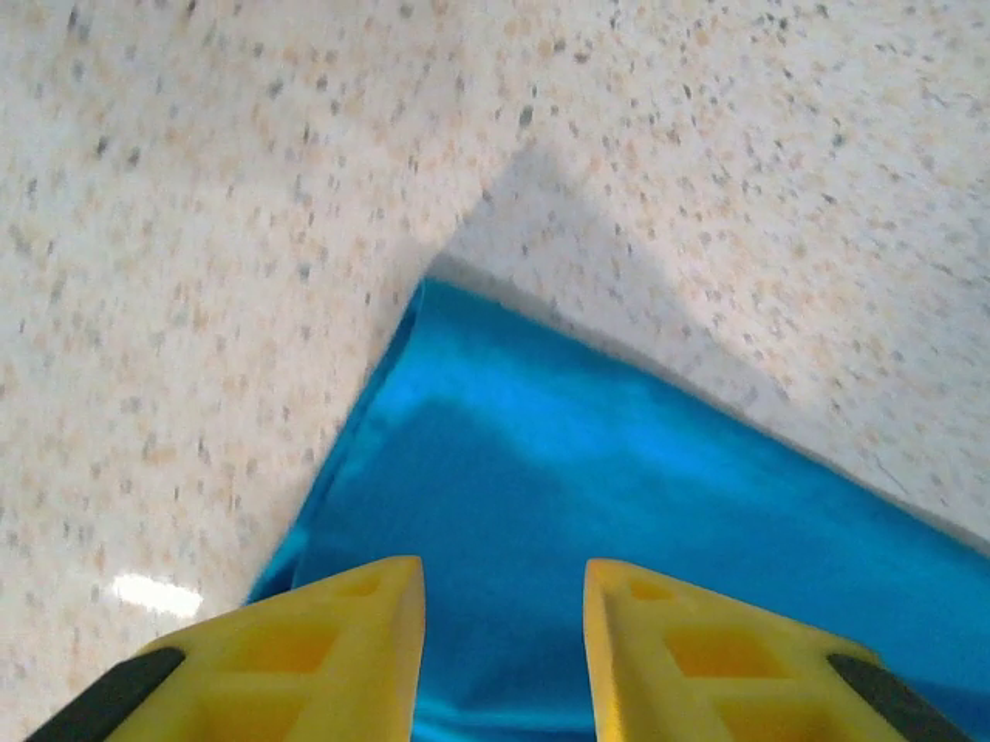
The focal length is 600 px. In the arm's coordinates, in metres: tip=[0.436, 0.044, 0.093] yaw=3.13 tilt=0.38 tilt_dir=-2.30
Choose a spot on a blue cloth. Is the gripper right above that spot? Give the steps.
Blue cloth: at (506, 455)
Going straight down, the gripper lands at: (434, 443)
Gap right in the image ≈ 0.021 m
Gap up in the image ≈ -0.006 m
Image right, in the arm's axes = (cos(yaw), sin(yaw)) = (cos(3.13), sin(3.13)) = (-1.000, 0.012)
Image up, in the arm's axes = (-sin(yaw), cos(yaw)) = (-0.012, -1.000)
Move = gap right · image right + gap up · image up = 0.021 · (-1.000, 0.012) + (-0.006) · (-0.012, -1.000) = (-0.021, 0.006) m
Target = tip + move = (0.436, 0.044) + (-0.021, 0.006) = (0.415, 0.050) m
Length of the move = √((-0.021)² + 0.006²) = 0.022 m
Lined up (within 0.02 m)? 0.022 ≥ 0.02, so no
